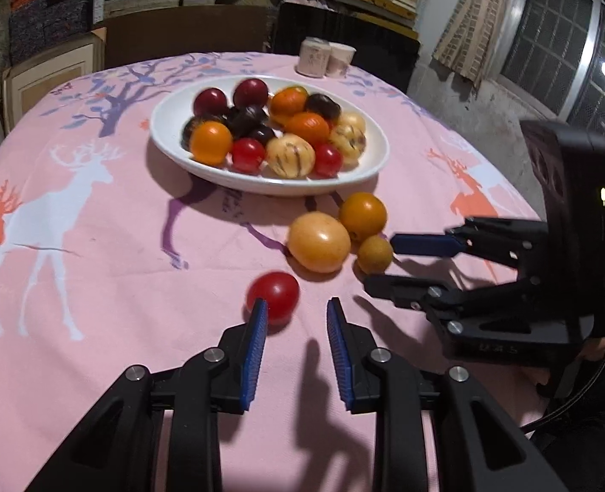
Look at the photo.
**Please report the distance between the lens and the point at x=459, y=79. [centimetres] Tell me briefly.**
It's about 116.5 cm away.

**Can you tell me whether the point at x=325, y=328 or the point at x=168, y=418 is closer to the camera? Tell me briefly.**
The nearer one is the point at x=168, y=418.

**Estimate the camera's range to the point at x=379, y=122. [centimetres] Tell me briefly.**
Around 38.3 cm.

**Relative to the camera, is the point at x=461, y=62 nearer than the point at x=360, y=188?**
no

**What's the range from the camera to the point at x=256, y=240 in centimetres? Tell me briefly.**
Estimated at 18.4 cm.

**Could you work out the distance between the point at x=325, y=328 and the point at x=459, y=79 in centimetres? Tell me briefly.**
The distance is about 177.6 cm.

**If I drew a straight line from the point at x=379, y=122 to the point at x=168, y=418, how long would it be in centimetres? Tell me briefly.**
Somewhere around 44.9 cm.

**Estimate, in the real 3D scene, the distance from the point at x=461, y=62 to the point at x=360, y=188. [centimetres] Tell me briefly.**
It's about 153.0 cm.

